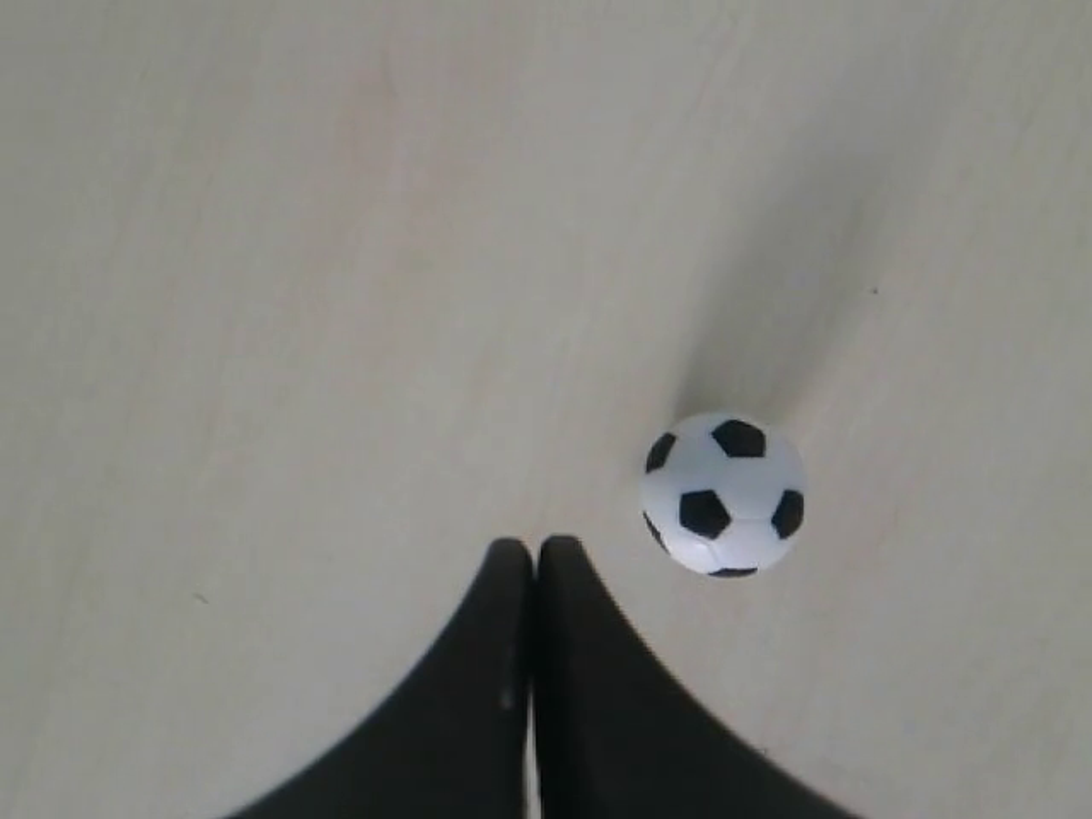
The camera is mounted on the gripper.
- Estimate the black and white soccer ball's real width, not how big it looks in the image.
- 3.2 cm.
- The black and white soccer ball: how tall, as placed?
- 3.7 cm.
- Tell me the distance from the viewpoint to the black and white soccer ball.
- 16.5 cm.
